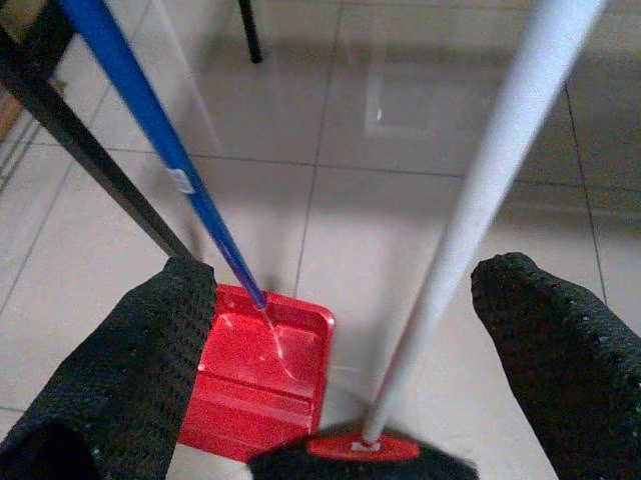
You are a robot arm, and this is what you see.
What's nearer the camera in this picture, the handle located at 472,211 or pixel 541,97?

Pixel 541,97

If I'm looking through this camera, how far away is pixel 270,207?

784 mm

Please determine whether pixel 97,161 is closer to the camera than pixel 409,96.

Yes

